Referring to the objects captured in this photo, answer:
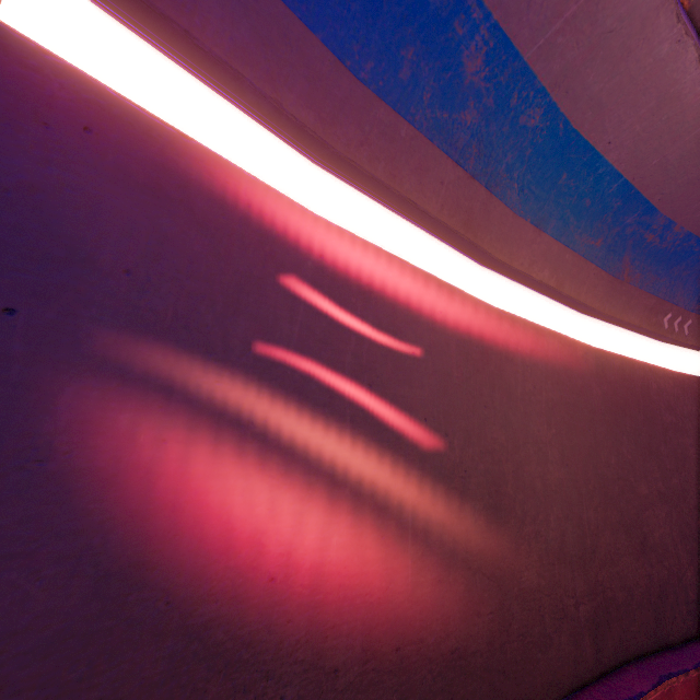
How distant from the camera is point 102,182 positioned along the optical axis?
9.11 feet

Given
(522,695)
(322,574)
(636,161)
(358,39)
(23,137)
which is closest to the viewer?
(23,137)

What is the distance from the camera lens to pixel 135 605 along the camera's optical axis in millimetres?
2514

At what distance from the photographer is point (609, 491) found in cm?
755

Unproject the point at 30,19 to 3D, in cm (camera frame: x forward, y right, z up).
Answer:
(286, -261, 270)

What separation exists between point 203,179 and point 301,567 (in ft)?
12.7

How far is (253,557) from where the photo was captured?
315 centimetres

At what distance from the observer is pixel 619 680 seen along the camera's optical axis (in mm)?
6113

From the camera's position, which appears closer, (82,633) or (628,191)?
(82,633)

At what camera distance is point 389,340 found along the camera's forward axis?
4.75 m

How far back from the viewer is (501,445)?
5938 mm

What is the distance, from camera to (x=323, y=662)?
3406 mm

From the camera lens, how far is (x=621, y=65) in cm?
521

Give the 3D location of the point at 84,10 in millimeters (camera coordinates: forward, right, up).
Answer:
(3059, -2318, 2968)

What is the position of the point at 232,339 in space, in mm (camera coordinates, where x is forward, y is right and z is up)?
(3332, -1119, 99)

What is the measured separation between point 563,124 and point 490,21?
7.21 ft

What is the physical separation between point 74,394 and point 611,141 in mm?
8516

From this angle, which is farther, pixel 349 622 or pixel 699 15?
pixel 699 15

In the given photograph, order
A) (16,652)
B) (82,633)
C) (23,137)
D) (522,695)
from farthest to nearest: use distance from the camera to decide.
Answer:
(522,695) > (23,137) > (82,633) > (16,652)

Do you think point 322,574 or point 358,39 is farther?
point 358,39

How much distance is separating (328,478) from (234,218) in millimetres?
2887

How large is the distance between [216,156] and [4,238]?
187 centimetres

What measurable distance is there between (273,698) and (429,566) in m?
2.21
